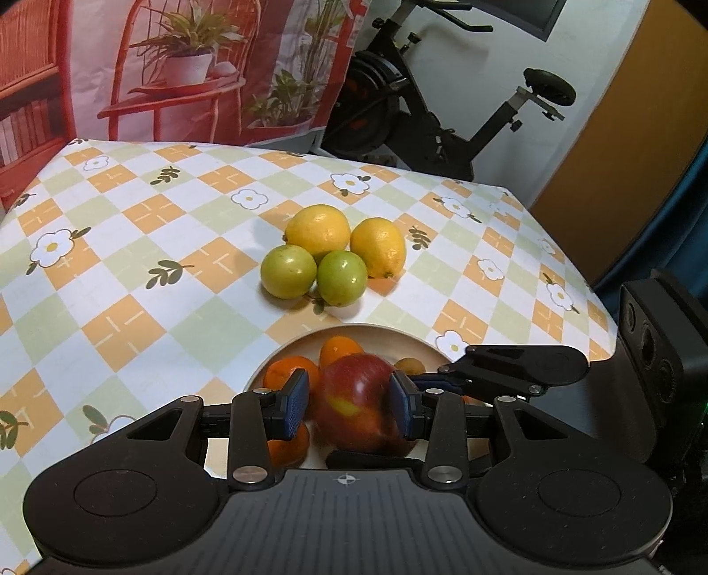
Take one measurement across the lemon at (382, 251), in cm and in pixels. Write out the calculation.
Actual size ≈ 6.1 cm
Edges: (361, 222), (398, 273)
Apparent size = sqrt((398 - 361)^2 + (273 - 222)^2) = 63 px
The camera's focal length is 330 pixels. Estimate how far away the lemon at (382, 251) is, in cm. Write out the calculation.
Distance from the camera = focal length * actual size / apparent size = 330 * 6.1 / 63 = 32.0 cm
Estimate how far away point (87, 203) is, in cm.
28.5
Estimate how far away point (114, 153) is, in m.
0.360
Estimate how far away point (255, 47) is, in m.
0.722
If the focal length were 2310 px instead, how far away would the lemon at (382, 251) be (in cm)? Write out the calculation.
Distance from the camera = focal length * actual size / apparent size = 2310 * 6.1 / 63 = 223.7 cm
